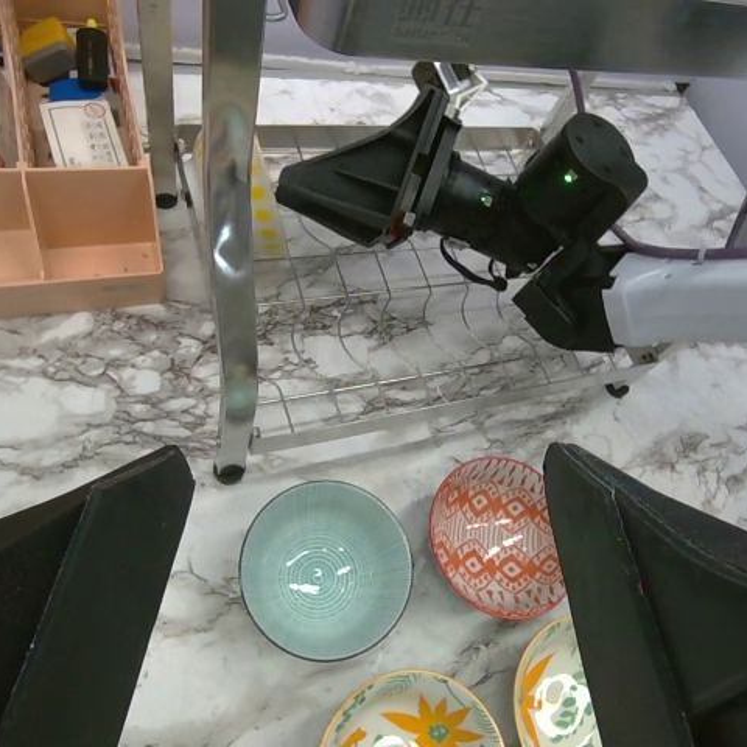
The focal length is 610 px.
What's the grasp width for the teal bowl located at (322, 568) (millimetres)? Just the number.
113
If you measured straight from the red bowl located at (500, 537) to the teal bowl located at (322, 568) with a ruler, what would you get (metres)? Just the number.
0.145
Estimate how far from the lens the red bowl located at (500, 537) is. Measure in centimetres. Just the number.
48.7
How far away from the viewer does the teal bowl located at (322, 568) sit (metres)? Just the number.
0.435
